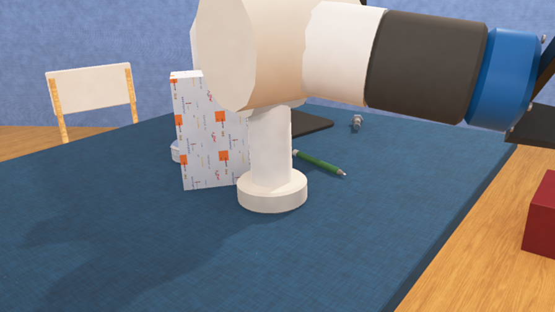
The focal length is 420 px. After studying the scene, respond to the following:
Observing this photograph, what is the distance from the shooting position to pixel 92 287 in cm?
49.3

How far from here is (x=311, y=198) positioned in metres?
0.683

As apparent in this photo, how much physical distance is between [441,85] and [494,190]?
2.660 meters

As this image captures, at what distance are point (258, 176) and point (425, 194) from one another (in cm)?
27.1

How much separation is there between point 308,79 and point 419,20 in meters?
0.076

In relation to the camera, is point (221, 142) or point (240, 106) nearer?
point (240, 106)

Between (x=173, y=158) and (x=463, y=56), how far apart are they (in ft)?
2.243

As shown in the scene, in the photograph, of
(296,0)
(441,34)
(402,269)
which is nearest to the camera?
(441,34)

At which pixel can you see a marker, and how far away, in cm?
[318,163], 79.4 cm

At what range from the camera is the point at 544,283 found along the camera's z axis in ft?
5.860

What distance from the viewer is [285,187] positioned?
25.28 inches

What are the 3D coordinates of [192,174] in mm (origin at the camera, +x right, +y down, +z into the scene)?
(-144, 32, 719)

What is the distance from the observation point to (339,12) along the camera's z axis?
0.268 metres

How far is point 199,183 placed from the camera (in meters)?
0.727

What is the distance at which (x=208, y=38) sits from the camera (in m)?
0.297

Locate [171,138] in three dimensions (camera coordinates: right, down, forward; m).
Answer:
(-0.249, -0.041, 0.995)

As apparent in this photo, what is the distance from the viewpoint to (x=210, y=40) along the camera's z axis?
295mm

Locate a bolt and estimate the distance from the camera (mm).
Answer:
[357, 121], 996 mm
